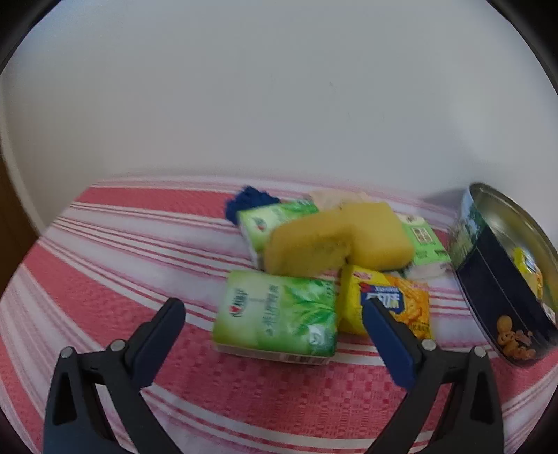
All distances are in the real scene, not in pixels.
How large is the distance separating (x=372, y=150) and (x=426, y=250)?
162 millimetres

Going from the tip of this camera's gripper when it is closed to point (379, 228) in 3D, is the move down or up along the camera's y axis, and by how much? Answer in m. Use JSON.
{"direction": "up", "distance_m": 0.044}

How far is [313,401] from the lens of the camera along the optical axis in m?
0.107

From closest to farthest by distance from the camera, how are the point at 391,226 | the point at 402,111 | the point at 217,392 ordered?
1. the point at 217,392
2. the point at 391,226
3. the point at 402,111

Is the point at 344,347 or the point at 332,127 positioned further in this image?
the point at 332,127

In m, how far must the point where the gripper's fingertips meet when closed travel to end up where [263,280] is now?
0.015

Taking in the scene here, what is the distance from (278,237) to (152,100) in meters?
0.311

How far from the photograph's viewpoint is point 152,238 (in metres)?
0.215

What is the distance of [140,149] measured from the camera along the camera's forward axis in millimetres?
312

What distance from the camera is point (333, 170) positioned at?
29.5 cm

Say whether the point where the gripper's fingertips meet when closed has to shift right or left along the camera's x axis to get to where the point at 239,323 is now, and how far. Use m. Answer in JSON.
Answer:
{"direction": "left", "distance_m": 0.022}

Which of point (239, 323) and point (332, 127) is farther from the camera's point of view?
point (332, 127)

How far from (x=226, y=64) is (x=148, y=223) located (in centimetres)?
23.2

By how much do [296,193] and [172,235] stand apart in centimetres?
16.4

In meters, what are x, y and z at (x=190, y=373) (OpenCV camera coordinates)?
(-0.059, 0.093, 0.118)

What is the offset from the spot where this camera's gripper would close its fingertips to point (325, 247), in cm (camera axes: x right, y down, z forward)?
(3.6, -2.9, 2.1)

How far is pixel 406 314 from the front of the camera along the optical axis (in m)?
0.124

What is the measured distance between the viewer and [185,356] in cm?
12.7

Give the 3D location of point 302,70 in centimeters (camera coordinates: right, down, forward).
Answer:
(3.4, -20.7, 20.1)

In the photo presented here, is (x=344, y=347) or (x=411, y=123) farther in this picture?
(x=411, y=123)

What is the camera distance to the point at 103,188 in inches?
12.62

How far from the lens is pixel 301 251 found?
0.472ft

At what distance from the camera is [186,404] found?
10.1 cm

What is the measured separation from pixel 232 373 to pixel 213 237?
137 mm

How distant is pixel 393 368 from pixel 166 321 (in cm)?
10.0

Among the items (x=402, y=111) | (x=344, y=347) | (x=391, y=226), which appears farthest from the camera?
(x=402, y=111)

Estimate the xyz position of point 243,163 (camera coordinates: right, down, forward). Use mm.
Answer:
(-50, -117, 317)
